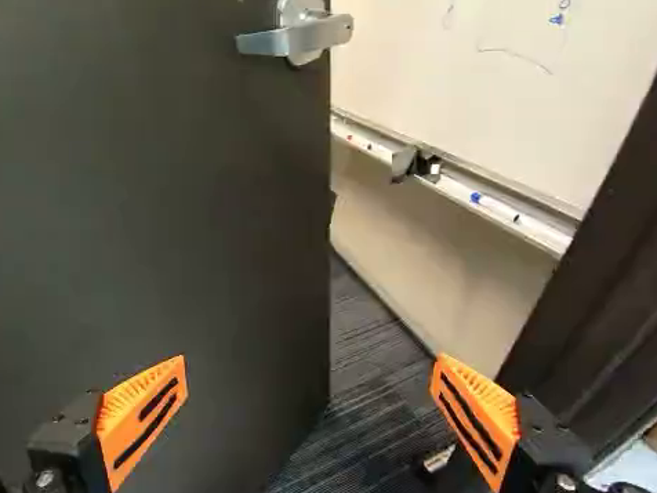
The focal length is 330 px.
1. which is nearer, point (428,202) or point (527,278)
Point (527,278)
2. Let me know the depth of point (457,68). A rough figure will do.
Approx. 796 millimetres
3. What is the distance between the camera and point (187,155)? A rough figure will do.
Approx. 367 millimetres
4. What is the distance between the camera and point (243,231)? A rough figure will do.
Approx. 474 millimetres
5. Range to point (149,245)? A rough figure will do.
Approx. 357 millimetres
